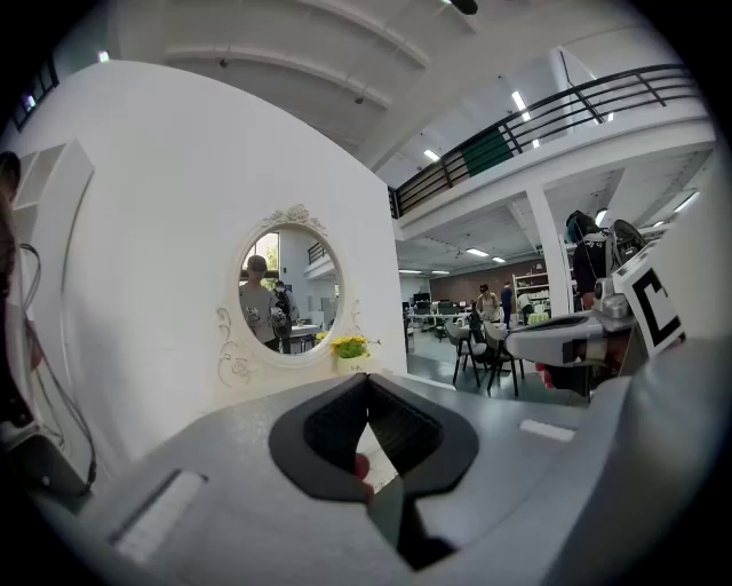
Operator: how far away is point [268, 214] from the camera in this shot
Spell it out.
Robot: Sixty-four centimetres.
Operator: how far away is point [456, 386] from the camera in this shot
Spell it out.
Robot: One hundred eighty-seven centimetres.
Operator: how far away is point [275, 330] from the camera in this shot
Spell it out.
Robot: Sixty-six centimetres.
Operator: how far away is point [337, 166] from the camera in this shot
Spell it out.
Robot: Ninety-three centimetres.
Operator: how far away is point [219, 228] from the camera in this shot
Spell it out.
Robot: Fifty-three centimetres.
